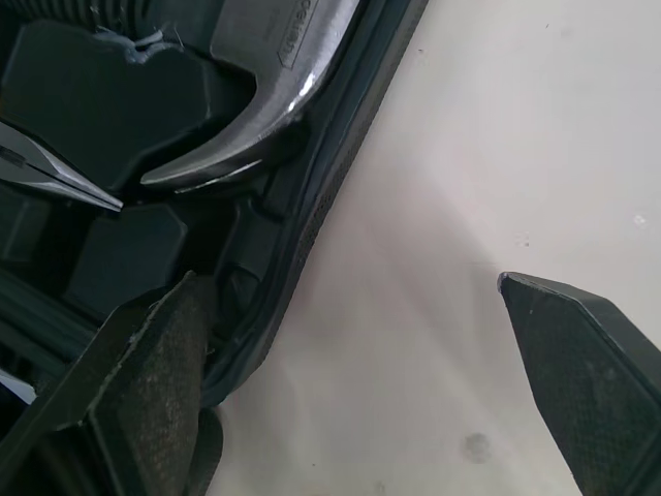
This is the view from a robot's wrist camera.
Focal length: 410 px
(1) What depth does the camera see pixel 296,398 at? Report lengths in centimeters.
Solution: 12.3 cm
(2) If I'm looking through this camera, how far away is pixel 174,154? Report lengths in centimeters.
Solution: 11.6 cm
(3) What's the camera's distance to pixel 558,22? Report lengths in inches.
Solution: 4.4 in
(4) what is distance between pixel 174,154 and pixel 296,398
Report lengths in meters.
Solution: 0.080 m
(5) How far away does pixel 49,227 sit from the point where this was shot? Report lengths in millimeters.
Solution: 133 mm
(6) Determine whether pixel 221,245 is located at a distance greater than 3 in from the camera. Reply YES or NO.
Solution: YES
